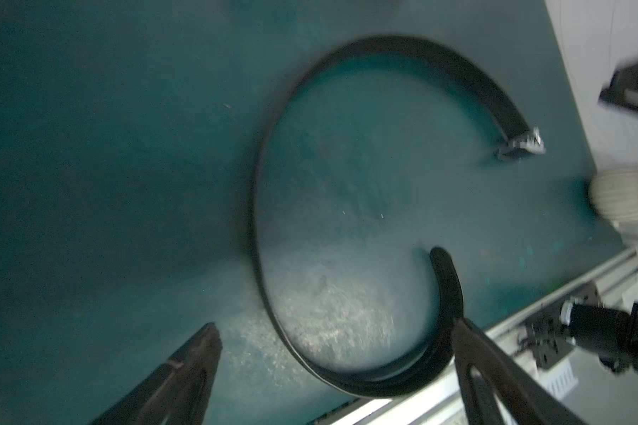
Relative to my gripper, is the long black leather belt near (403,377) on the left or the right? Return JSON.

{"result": "right"}

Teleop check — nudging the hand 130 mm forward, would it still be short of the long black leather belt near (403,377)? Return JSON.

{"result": false}

